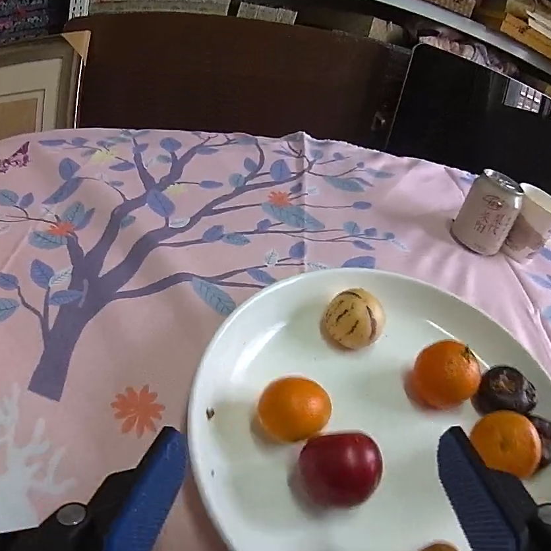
Prompt: how wide is the pale striped fruit, more than 0.06 meters? (Y/N)
Response: N

Prompt: Which has the lower depth value, the pale striped fruit or the drink can?
Response: The pale striped fruit is closest.

Prompt: Need depth of the paper cup from the camera.
Response: 0.409 meters or so.

